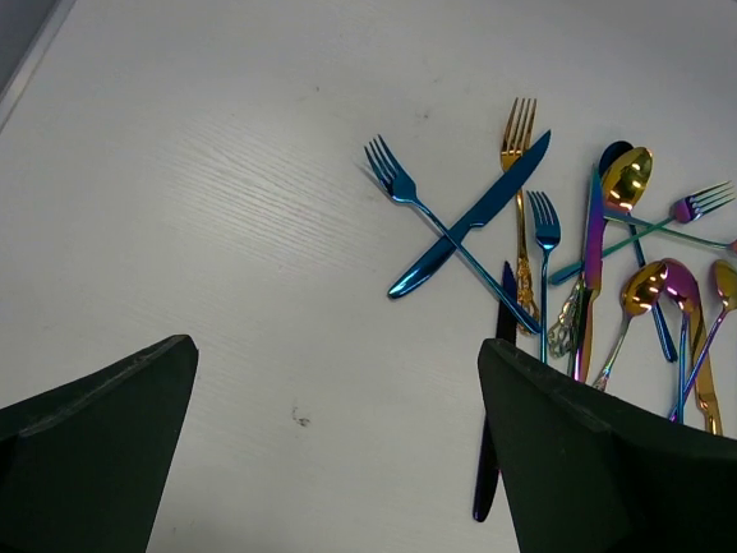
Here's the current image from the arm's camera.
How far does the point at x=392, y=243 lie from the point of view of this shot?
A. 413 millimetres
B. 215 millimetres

A. 413 millimetres

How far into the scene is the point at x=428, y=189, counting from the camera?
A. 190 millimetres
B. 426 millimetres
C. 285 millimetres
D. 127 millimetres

B. 426 millimetres

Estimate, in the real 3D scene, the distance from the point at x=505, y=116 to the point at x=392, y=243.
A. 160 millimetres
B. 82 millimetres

A. 160 millimetres

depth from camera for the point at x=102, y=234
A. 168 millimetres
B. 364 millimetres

B. 364 millimetres

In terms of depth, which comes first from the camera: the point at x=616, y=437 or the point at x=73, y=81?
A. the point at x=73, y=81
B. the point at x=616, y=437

B. the point at x=616, y=437

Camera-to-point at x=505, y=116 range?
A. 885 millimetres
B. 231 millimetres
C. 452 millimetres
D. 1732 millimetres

C. 452 millimetres

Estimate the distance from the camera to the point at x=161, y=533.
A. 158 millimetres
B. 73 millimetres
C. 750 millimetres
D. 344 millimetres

D. 344 millimetres

